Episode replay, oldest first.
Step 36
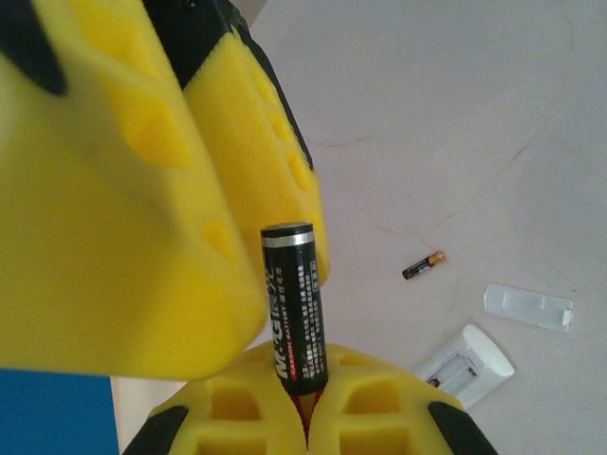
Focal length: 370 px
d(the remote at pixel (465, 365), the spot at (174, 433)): 30.4 centimeters
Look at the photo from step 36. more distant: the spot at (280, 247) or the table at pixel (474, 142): The table at pixel (474, 142)
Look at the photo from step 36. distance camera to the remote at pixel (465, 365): 30.5 centimeters
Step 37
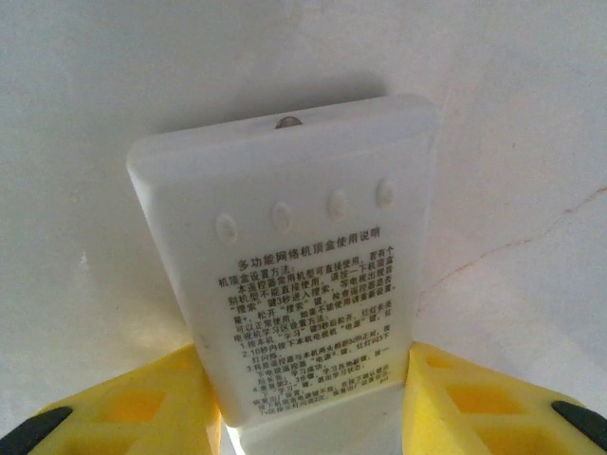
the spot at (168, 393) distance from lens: 6.9 centimeters
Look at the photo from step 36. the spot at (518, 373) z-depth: 29.3 centimeters
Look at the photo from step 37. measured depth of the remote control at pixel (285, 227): 6.1 centimeters
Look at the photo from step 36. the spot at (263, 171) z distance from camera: 8.1 centimeters
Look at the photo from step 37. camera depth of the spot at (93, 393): 6.8 centimeters
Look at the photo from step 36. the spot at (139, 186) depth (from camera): 3.9 centimeters
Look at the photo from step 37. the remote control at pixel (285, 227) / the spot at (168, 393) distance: 3.9 centimeters
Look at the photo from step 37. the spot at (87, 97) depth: 5.9 centimeters
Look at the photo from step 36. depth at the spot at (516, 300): 29.6 centimeters
